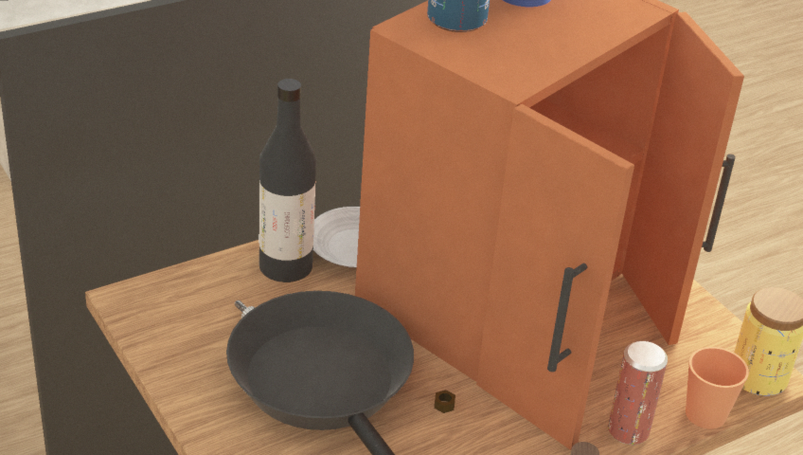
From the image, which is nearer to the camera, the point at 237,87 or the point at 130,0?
the point at 237,87

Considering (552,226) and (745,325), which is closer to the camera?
(552,226)

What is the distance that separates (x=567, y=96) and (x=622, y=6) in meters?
0.20

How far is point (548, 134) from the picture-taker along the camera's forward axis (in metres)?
1.53

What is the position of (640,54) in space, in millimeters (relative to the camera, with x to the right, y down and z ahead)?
(312, -225, 1816)

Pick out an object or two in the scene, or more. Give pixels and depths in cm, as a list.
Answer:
- cup (713,385): 172.2 cm
- nut (444,405): 176.3 cm

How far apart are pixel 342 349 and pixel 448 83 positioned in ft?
1.38

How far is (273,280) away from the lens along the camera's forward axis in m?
1.96

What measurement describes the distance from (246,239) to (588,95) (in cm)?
73.2

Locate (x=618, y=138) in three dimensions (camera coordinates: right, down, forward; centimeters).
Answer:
(29.6, -12.1, 189.7)

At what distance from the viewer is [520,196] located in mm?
1606

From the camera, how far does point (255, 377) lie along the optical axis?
179.3 cm

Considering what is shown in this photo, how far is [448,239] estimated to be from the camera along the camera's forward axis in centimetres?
173.7

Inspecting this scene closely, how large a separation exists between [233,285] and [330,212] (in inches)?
7.86

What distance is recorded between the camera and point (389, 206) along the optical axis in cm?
178.8

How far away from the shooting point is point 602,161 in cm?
149.1

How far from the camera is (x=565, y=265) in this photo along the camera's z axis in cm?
159.9

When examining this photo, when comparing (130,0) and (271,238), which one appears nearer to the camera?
(271,238)
